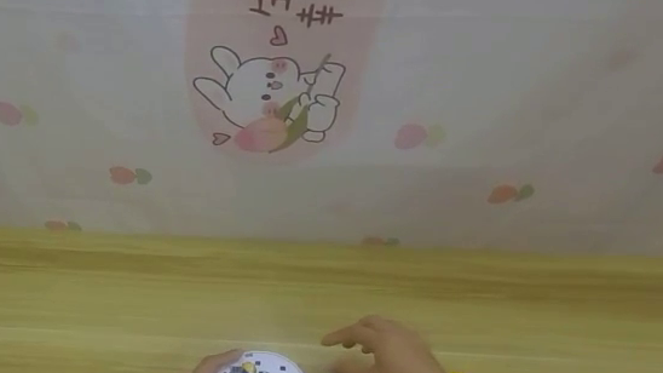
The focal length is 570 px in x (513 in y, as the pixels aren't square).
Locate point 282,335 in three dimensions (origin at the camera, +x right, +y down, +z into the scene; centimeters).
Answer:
(-5.4, 18.8, 63.8)

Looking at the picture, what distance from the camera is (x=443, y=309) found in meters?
0.71

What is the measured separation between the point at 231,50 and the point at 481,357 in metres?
0.46

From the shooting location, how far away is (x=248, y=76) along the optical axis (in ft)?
1.86

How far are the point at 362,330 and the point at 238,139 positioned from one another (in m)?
0.25

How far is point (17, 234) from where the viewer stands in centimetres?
68.8

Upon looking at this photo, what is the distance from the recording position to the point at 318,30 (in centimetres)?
54.7

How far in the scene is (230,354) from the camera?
57.1cm

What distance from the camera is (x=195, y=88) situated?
567mm

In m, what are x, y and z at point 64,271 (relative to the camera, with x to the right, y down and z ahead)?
(-0.332, 0.115, 0.659)

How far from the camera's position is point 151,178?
0.65 metres

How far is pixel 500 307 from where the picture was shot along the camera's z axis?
727 millimetres

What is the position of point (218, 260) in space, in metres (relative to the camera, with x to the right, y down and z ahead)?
(-0.143, 0.105, 0.722)

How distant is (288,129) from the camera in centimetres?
61.7
